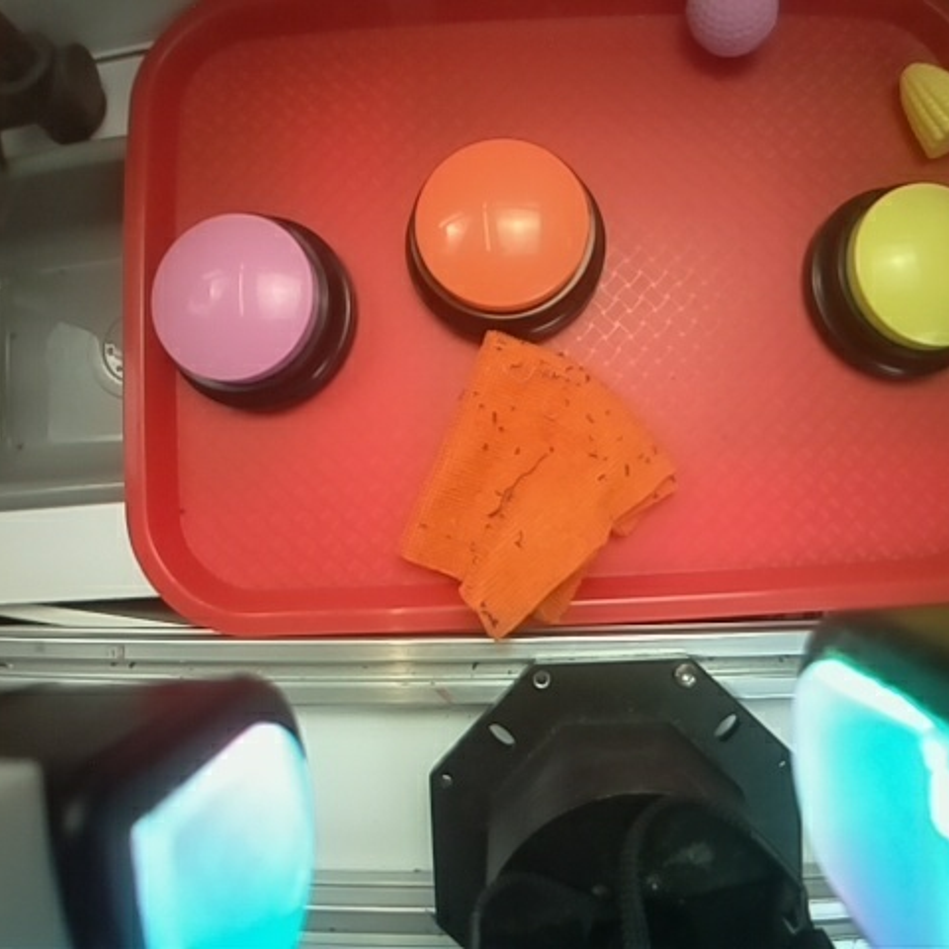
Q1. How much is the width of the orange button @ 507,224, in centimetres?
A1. 7.5 centimetres.

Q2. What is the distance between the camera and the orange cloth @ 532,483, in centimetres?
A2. 26.7 centimetres.

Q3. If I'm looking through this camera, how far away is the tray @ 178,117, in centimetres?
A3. 29.2 centimetres.

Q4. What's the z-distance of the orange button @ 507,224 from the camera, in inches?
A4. 10.3 inches.

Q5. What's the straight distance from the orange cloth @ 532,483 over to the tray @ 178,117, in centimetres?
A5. 24.4 centimetres.

